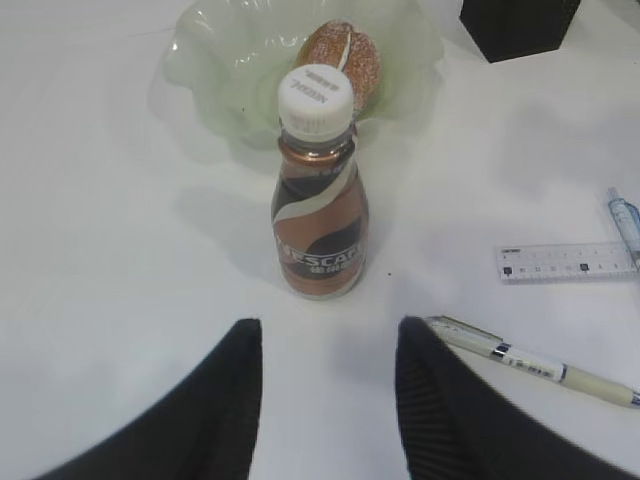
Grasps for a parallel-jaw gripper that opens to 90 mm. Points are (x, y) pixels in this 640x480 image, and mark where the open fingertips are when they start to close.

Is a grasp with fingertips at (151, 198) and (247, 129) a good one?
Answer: No

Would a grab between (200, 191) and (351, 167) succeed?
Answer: No

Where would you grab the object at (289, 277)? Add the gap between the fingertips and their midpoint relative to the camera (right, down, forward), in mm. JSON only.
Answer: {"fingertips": [[254, 155], [379, 149]], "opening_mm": 58, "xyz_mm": [-2, -33, 225]}

